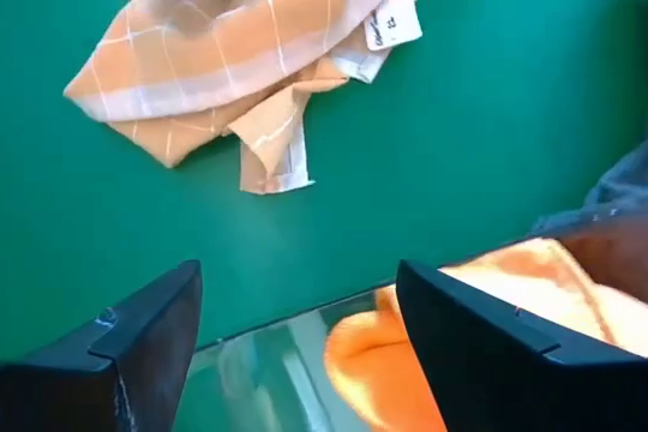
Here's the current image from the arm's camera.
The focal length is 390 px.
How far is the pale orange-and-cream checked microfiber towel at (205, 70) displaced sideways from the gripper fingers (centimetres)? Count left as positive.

5.6

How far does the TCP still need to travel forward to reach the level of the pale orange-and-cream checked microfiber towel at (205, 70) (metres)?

0.185

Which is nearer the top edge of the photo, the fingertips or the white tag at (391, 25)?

the white tag at (391, 25)

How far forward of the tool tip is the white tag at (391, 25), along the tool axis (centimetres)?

19.9

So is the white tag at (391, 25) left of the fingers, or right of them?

right

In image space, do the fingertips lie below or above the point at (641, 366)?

above

